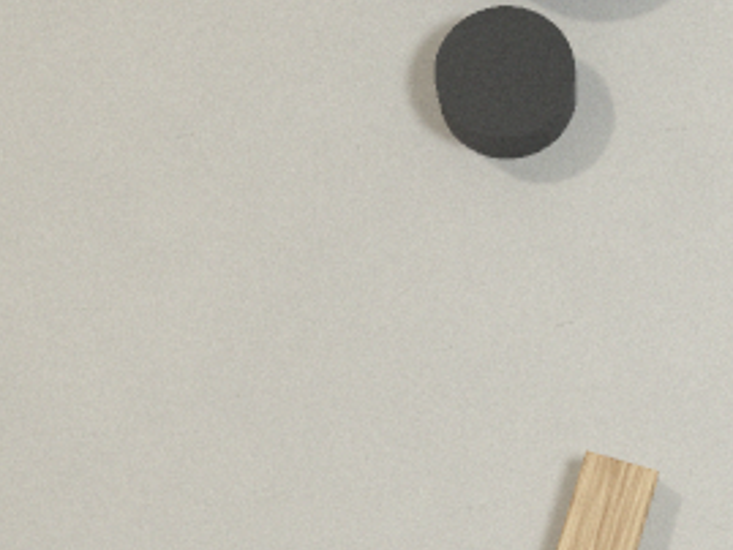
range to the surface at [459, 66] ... 33.1 inches.
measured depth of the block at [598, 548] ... 31.2 inches.
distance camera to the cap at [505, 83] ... 33.0 inches.
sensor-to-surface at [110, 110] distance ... 34.5 inches.
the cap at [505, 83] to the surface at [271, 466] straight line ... 6.4 inches.
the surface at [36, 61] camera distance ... 34.9 inches.
